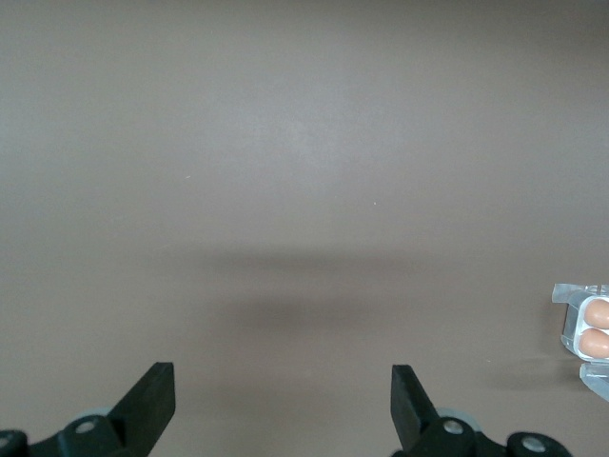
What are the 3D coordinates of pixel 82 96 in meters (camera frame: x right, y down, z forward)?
(-0.318, -0.192, 0.517)

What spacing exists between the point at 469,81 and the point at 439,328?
36.7 centimetres

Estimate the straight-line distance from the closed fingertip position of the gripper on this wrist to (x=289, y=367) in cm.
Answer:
43.3

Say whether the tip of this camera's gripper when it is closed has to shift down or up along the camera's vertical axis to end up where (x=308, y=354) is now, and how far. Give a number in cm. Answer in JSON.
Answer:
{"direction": "down", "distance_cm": 12.6}

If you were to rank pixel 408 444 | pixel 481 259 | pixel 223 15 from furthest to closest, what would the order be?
pixel 481 259 → pixel 223 15 → pixel 408 444

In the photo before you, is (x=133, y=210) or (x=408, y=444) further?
(x=133, y=210)

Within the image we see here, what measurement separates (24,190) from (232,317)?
0.355 metres

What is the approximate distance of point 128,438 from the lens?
4.50 inches

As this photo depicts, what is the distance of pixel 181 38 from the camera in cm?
50.8

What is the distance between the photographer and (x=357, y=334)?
566 mm

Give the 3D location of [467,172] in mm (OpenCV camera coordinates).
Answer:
(234, -87, 536)

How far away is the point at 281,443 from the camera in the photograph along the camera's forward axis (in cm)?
58.8

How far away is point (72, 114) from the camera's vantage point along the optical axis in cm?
52.0

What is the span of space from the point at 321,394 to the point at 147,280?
320 millimetres

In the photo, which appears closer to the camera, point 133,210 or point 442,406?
point 133,210

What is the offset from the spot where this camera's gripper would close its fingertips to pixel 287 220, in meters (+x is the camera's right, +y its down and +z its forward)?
(-0.018, -0.080, 0.378)

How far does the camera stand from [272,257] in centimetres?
54.9

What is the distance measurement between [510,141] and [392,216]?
0.661ft

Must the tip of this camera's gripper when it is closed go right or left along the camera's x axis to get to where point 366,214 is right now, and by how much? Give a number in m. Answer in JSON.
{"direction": "right", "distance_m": 0.097}

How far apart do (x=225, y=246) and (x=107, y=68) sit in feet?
0.979

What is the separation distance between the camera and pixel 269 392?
57.7cm

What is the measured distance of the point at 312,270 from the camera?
1.812ft

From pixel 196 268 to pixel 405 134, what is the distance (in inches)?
14.30

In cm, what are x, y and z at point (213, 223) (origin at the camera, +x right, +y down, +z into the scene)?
(-13.8, -1.4, 54.2)

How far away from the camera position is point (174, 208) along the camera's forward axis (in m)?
0.538

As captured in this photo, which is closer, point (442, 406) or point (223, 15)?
point (223, 15)

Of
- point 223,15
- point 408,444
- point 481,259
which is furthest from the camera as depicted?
point 481,259
